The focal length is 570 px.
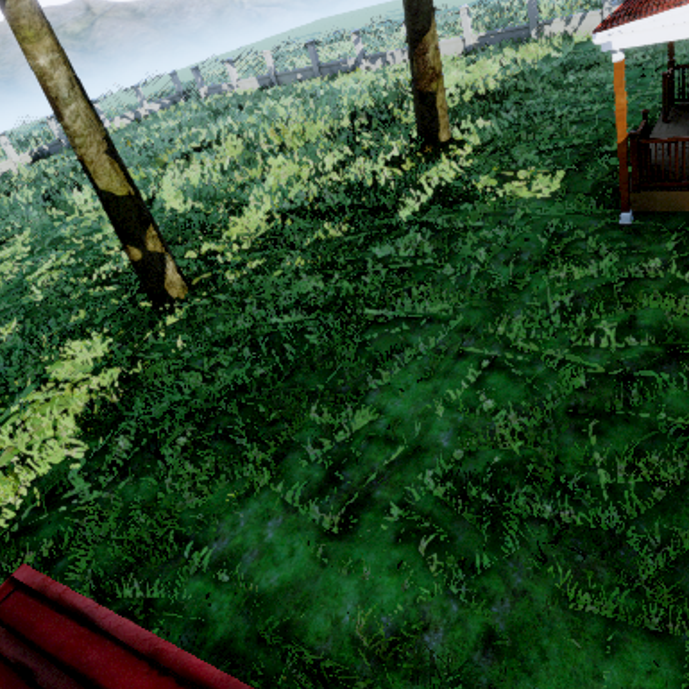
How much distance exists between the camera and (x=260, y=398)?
8325 millimetres

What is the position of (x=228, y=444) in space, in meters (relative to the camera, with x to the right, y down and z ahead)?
(-1.48, 1.24, 7.72)

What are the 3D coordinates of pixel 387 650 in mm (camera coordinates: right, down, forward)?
(374, 2466, 4955)

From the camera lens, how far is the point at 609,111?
14317 millimetres

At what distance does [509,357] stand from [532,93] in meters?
13.9

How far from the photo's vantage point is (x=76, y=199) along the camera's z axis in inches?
853

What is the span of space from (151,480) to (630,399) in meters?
5.78

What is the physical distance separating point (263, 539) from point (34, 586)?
4.30 meters

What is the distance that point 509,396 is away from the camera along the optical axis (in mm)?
6869

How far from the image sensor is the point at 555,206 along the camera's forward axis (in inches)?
415

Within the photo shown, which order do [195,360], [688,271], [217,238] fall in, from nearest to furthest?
[688,271]
[195,360]
[217,238]

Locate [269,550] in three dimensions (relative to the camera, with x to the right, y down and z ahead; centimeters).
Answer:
(-74, 205, 615)

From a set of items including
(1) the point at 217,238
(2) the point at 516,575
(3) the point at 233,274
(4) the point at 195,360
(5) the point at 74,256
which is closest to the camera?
(2) the point at 516,575

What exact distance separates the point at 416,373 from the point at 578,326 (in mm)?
2276

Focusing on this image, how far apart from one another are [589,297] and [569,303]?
0.96 feet

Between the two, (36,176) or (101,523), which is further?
(36,176)

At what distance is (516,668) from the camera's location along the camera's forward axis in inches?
178

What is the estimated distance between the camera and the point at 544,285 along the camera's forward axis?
8558 millimetres

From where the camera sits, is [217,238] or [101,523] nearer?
[101,523]

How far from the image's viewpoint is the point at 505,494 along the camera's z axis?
19.0ft

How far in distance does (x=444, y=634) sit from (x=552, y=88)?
1739 centimetres

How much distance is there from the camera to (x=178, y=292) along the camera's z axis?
11847 millimetres

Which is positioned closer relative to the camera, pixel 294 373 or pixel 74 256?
pixel 294 373
